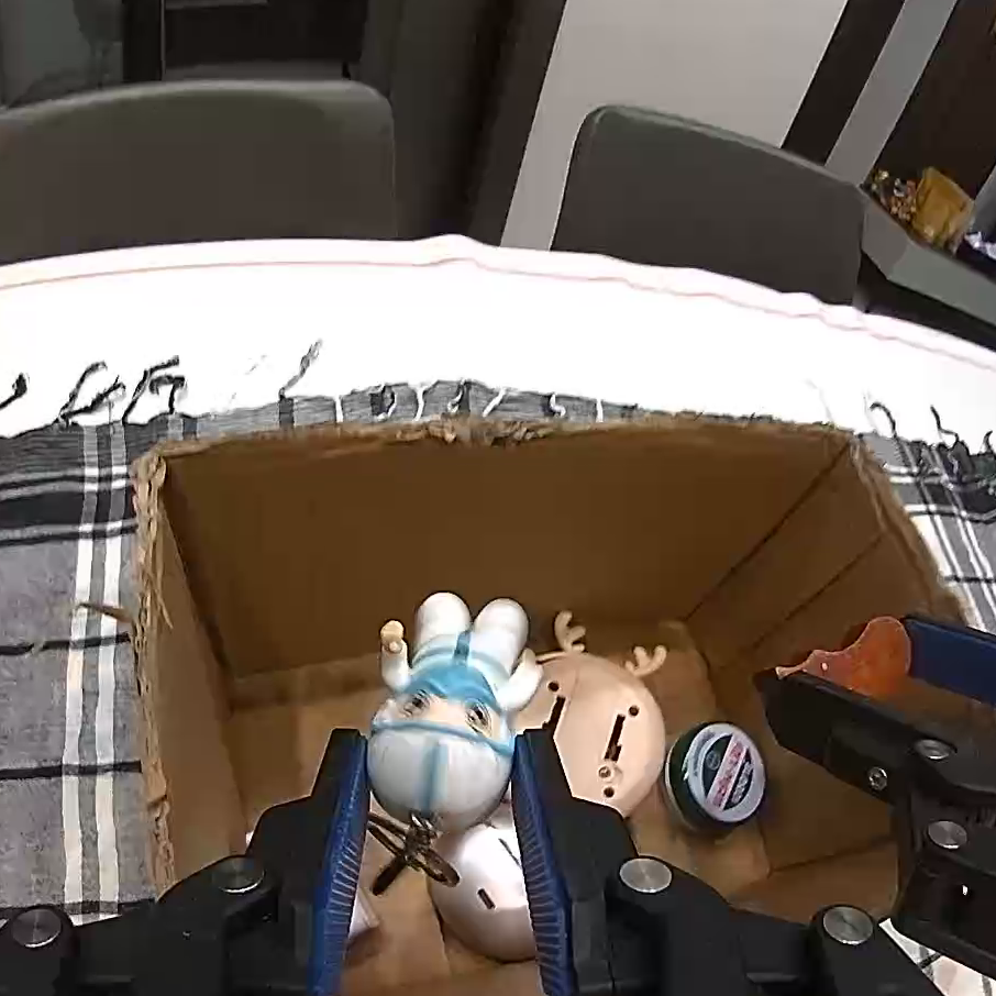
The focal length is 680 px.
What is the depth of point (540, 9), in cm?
87.4
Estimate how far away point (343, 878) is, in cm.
8.9
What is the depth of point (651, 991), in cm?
6.5
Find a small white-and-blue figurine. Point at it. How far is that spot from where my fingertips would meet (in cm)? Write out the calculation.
Where the fingertips would meet: at (438, 756), depth ≈ 13.1 cm
Small white-and-blue figurine: at (444, 727), depth ≈ 10.8 cm
Ahead = object depth - fingertip depth = 10.8 - 13.1 = -2.3 cm
Right of the fingertips ≈ 0.1 cm
Down from the fingertips ≈ -1.1 cm
Straight-line distance = √(ahead² + right² + down²) = √((-2.3)² + 0.1² + (-1.1)²) = 2.6 cm
